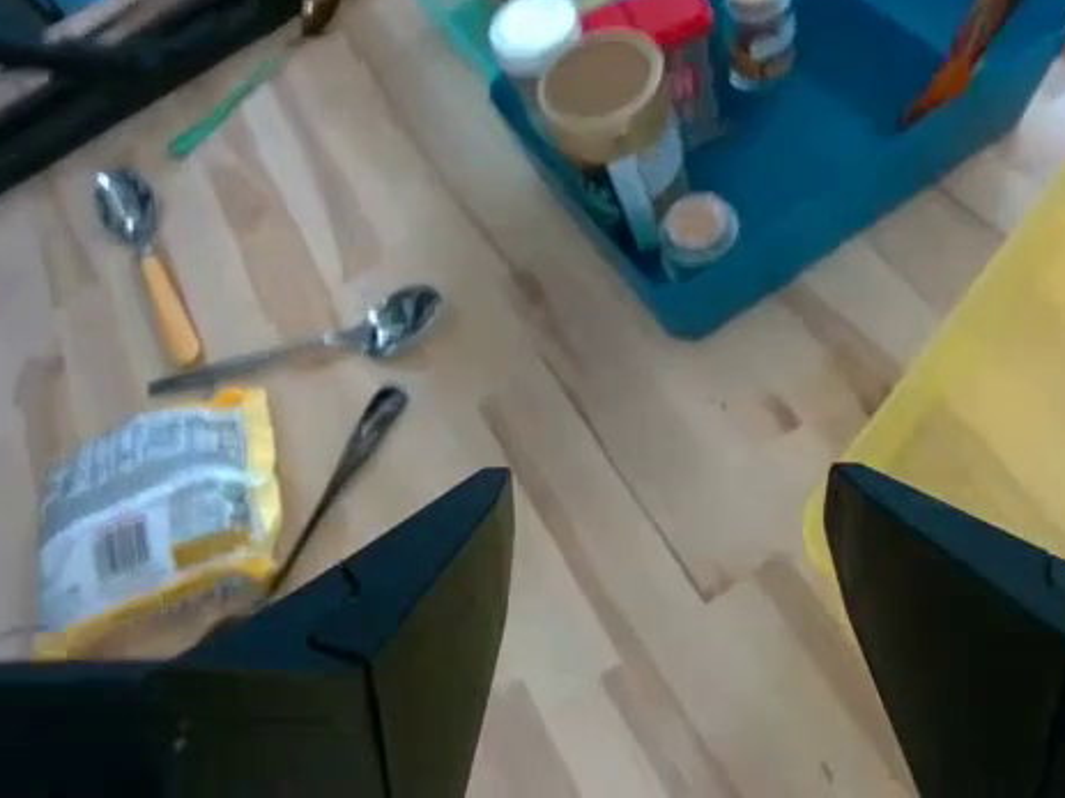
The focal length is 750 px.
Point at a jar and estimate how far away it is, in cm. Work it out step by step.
Position in the image: (760, 12)
Edges: (732, 32), (794, 28)
Apparent span = √((794 - 732)² + (32 - 28)²) = 62 px
Physical span ≈ 3.5 cm
Distance from the camera = focal length · physical span / apparent span = 750 · 3.5 / 62 = 42.3 cm
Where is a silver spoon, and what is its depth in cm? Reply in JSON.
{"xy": [396, 323], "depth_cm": 42.4}
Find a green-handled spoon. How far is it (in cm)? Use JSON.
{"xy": [187, 146], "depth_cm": 56.2}
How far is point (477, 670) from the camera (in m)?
0.09
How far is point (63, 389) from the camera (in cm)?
47.9
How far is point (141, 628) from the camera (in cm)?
38.8
